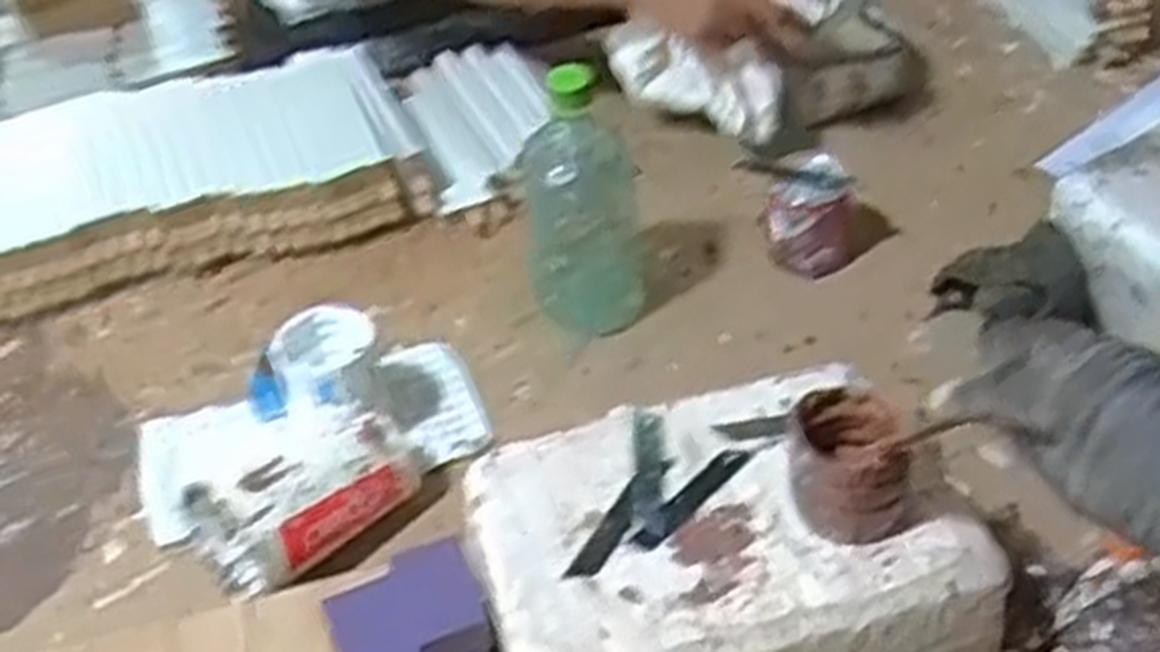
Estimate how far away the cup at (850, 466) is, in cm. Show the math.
Opposite edges: (849, 387), (849, 544)
Actual size ~ 8.3 cm
Size in the image = 544 - 387 = 157 px
Focal length ~ 1340 px
Depth = focal length * actual size / size in the image = 1340 * 8.3 / 157 = 70.8 cm
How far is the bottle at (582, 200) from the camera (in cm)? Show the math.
Opposite edges: (570, 62), (593, 336)
Actual size ~ 19.8 cm
Size in the image = sqrt((593 - 570)**2 + (336 - 62)**2) = 275 px
Depth = focal length * actual size / size in the image = 1340 * 19.8 / 275 = 96.5 cm
